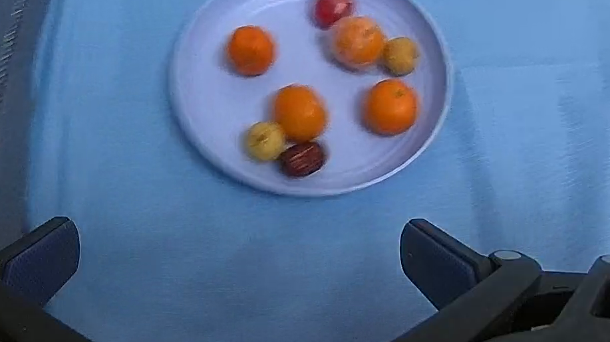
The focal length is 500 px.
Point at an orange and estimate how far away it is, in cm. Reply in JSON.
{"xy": [299, 113], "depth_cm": 31.9}
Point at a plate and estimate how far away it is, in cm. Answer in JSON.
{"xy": [218, 104], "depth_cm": 35.5}
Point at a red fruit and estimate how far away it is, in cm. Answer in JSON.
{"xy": [332, 2], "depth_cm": 37.0}
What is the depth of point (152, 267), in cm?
30.5
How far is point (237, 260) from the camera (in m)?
0.303
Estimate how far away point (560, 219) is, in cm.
28.3
